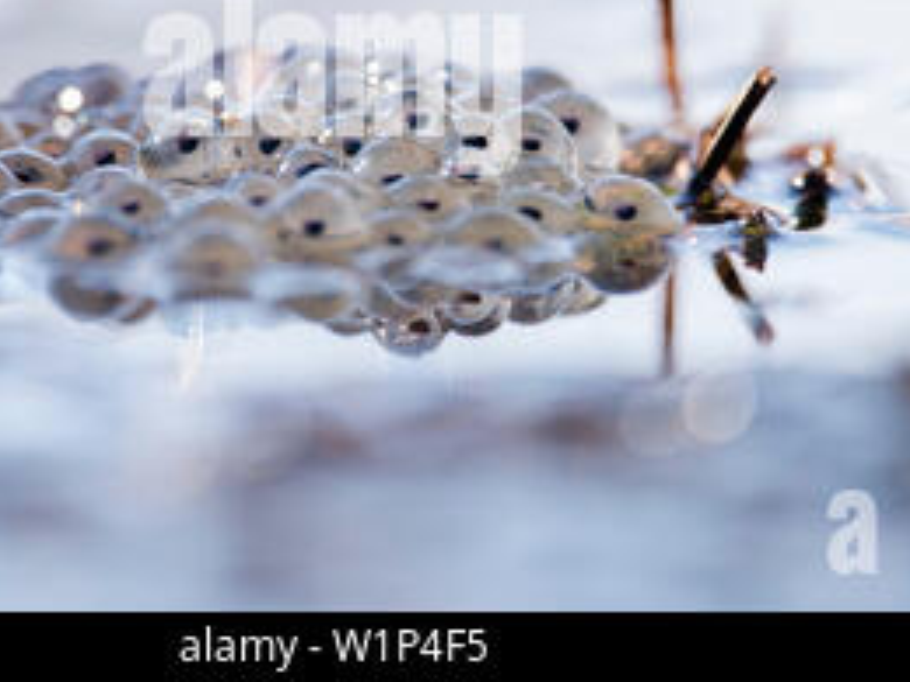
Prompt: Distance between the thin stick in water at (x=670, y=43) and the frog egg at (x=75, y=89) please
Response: My estimate is 5.6 cm.

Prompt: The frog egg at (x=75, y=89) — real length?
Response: Approximately 1.1 cm.

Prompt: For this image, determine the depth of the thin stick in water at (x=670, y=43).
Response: Estimated at 21.6 cm.

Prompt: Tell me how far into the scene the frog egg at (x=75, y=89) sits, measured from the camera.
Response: 21.1 cm from the camera.

